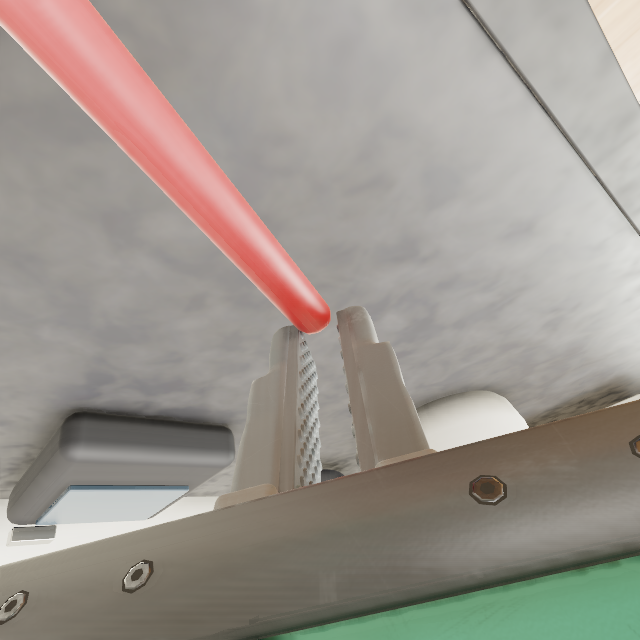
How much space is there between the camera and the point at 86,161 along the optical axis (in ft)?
0.753

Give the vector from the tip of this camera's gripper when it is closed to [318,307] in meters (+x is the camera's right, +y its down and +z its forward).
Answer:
(-0.003, -0.011, -0.020)

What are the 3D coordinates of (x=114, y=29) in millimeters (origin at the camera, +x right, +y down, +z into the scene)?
(-89, -126, 184)

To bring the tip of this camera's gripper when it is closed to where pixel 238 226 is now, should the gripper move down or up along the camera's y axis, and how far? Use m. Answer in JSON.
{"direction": "up", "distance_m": 0.029}

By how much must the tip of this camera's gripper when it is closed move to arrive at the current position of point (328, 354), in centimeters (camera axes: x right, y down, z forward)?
(0.7, 3.0, 30.2)

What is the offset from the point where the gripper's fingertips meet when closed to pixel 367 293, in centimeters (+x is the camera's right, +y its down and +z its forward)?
(4.0, -3.1, 22.6)

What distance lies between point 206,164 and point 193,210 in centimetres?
1.1

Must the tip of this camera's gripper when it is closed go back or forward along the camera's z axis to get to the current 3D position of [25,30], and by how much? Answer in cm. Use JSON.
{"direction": "back", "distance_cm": 9.0}

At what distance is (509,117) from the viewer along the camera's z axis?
26.0 centimetres

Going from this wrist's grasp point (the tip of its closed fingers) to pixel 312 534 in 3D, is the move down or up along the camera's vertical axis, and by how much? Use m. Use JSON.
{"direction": "down", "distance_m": 0.022}

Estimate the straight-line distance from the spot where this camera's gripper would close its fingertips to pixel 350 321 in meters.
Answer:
0.020

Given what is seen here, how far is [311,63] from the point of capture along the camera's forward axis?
212 millimetres

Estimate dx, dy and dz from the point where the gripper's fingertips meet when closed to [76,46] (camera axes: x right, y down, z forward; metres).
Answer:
(-0.040, -0.050, -0.087)

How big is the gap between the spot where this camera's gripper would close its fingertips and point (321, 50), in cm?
15.0

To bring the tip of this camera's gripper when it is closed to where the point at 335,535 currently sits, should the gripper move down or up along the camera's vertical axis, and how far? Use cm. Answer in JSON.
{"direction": "down", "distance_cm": 2.1}

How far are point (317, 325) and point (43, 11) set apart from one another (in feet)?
0.316

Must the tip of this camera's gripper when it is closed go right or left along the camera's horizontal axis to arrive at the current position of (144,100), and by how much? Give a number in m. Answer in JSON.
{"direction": "left", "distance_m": 0.033}

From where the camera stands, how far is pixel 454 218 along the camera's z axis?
32.3 cm

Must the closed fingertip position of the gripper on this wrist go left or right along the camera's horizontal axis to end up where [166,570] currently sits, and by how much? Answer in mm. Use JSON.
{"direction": "left", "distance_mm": 24}
